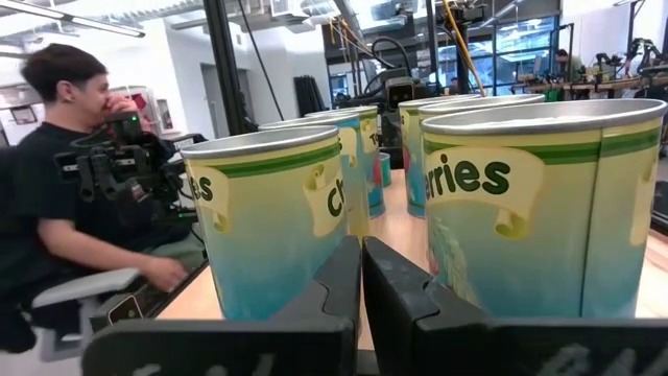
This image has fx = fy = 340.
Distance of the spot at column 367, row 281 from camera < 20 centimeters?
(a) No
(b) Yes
b

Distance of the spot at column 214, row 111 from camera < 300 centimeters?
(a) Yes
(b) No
b

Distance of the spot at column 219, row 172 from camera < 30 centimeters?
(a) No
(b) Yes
b

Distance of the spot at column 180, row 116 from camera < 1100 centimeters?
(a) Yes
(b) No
a

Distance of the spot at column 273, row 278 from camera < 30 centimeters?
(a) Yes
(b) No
a

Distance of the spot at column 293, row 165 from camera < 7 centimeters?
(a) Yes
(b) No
b

